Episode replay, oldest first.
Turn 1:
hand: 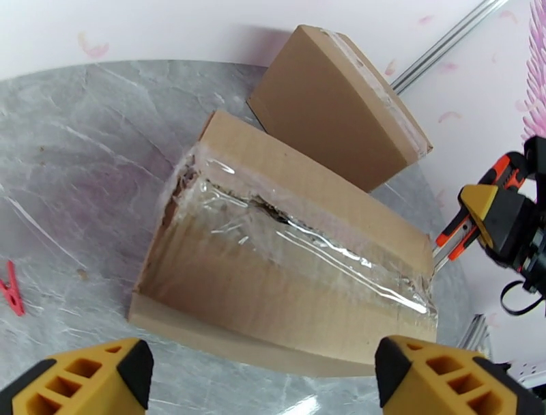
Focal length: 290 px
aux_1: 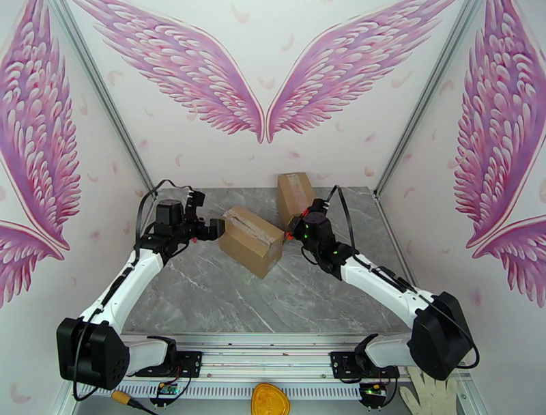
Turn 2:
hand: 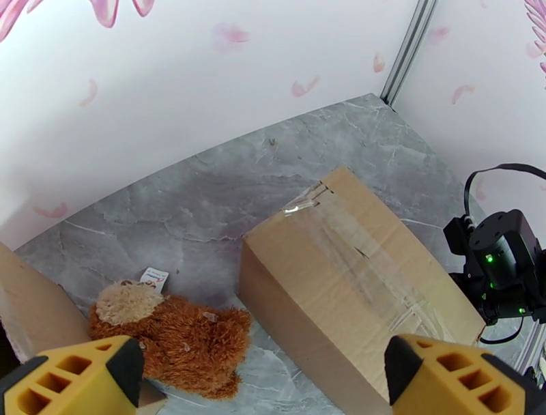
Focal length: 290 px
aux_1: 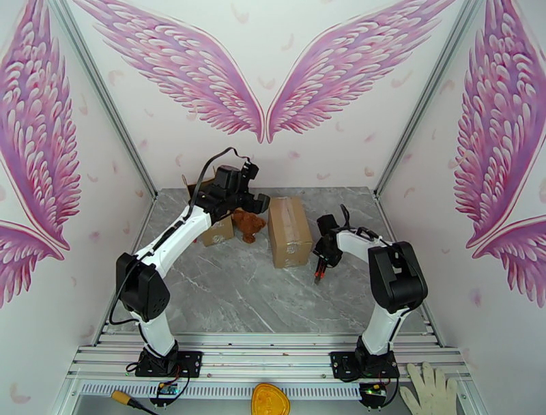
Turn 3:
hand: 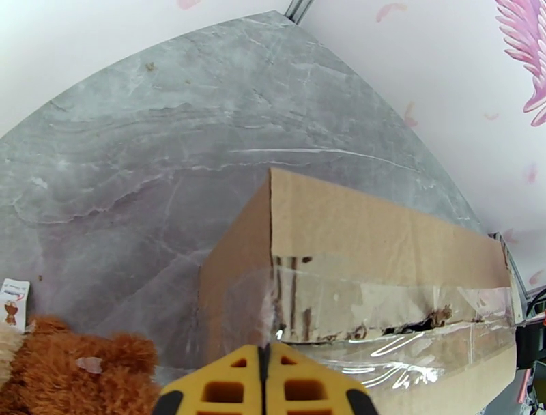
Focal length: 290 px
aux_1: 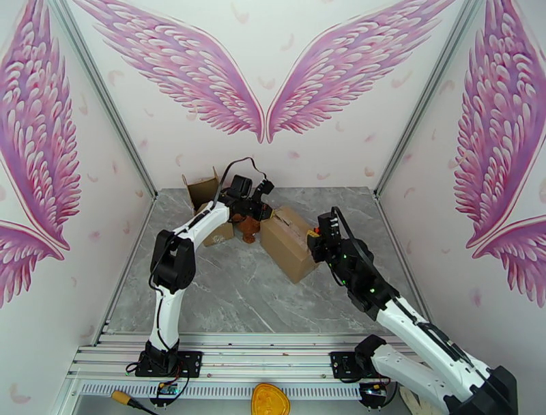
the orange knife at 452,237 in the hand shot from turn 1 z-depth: 237 mm.
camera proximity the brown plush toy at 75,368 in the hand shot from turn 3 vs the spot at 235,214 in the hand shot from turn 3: The brown plush toy at 75,368 in the hand shot from turn 3.
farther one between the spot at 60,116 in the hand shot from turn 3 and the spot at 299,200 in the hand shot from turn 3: The spot at 60,116 in the hand shot from turn 3.
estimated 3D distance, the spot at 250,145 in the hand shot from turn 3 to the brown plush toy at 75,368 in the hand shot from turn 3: 279 mm.
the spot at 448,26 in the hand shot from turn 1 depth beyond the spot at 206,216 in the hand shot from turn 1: 372 mm.
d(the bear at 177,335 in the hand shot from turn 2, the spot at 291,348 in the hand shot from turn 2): 127 mm.
